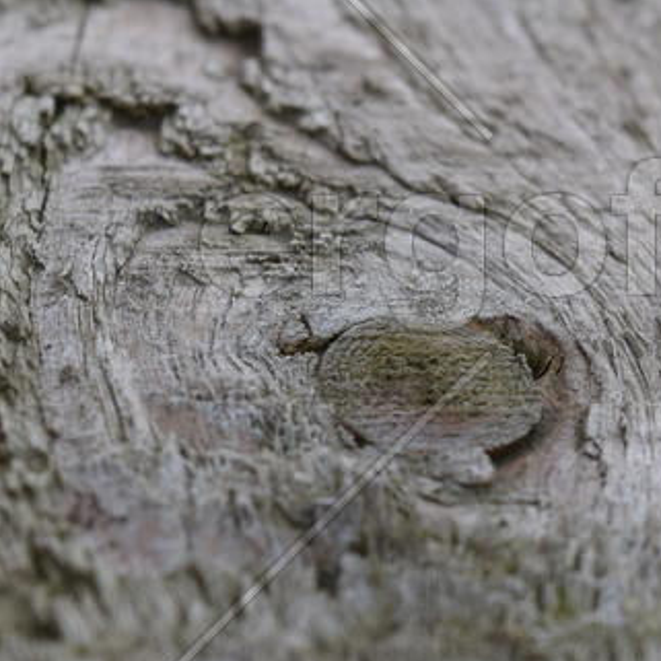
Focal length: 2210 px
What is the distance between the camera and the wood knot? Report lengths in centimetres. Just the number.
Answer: 20.5
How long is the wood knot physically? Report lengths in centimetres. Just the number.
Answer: 2.1
